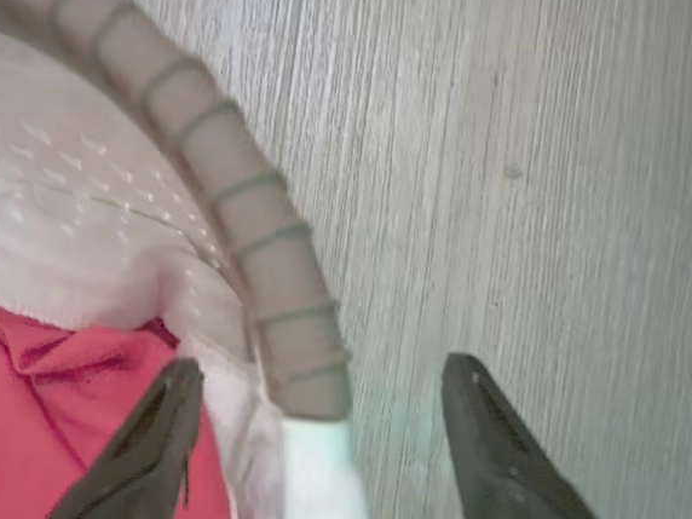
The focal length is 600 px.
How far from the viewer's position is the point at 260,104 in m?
0.25

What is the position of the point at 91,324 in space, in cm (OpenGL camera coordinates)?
(-8.0, -2.1, -18.5)

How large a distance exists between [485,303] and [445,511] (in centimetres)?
8.3

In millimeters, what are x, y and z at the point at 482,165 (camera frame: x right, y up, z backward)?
(54, 38, -244)

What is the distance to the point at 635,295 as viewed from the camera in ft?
0.78

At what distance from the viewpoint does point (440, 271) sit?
0.790 ft

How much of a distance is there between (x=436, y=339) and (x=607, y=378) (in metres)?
0.07

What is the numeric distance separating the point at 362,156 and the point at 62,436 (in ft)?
0.49

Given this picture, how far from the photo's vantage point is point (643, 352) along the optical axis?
23.6 centimetres

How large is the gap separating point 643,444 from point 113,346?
198 millimetres

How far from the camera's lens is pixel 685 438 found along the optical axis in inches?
9.18

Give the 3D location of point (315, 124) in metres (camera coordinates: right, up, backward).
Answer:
(-0.013, 0.056, -0.247)

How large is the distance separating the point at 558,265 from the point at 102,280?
169 millimetres

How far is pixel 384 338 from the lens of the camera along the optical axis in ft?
0.79

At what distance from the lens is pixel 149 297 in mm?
186

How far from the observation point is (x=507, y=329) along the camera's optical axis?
23.8 cm

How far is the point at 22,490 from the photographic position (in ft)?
0.55

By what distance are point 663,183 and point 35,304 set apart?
0.765 feet
